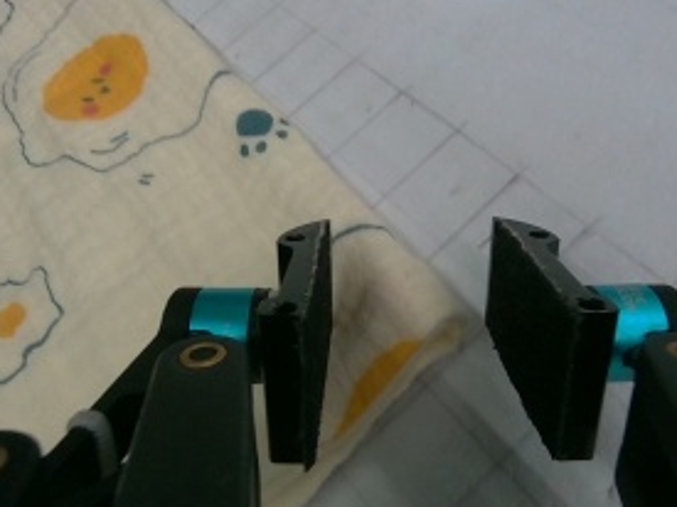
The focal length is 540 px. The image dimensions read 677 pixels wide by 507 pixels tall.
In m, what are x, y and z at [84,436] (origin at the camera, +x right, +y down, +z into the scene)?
(-0.030, 0.022, 0.064)

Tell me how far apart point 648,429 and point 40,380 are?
0.132m

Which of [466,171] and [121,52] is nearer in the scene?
[466,171]

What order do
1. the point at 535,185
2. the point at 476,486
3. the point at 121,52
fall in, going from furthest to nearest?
the point at 121,52, the point at 535,185, the point at 476,486

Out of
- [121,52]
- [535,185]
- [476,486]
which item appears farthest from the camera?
[121,52]

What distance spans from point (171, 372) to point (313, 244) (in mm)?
33

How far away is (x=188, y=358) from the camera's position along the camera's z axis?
0.068 meters

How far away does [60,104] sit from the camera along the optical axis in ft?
0.576

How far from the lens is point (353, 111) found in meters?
0.140

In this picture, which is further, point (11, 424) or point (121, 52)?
point (121, 52)

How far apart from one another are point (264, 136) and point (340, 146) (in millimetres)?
22

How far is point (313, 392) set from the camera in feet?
0.255

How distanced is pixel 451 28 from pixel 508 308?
0.296 ft

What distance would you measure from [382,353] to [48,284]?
0.314 ft

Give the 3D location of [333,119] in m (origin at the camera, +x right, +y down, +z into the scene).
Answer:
(-0.001, -0.036, 0.141)

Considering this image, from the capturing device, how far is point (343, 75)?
14.6 centimetres

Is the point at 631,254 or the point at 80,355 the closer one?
the point at 631,254

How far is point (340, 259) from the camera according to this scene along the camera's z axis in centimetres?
12.3

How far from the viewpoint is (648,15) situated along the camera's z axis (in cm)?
12.6

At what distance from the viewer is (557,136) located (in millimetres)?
120

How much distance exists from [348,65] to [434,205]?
5.2 centimetres

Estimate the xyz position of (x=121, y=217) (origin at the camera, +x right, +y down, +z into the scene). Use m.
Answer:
(-0.059, -0.010, 0.149)

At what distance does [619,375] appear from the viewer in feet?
0.237
